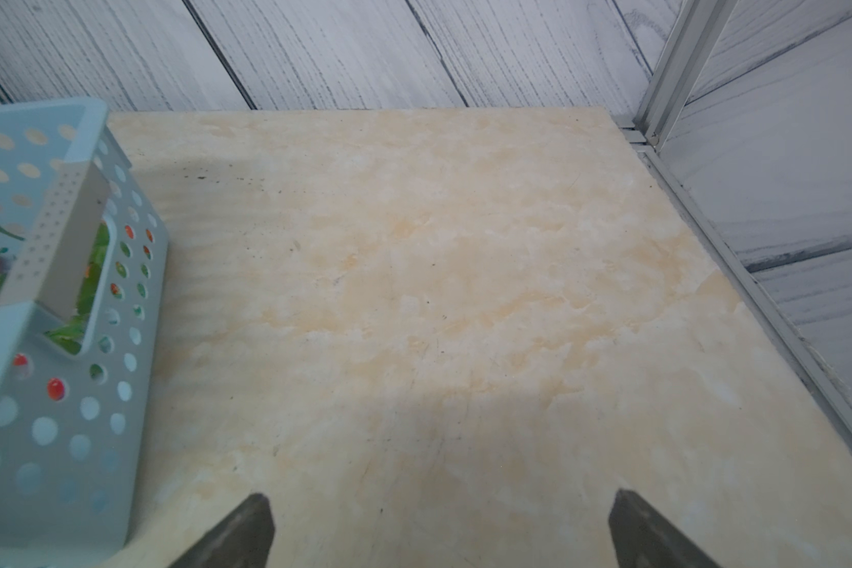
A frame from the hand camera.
**Question:** Tell me the distance from the viewpoint to the light blue perforated basket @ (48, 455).
**Answer:** Approx. 10.7 cm

**Question:** Where does the light blue perforated basket sit laterally compared with the fingertips?
**Answer:** Left: 12.4 cm

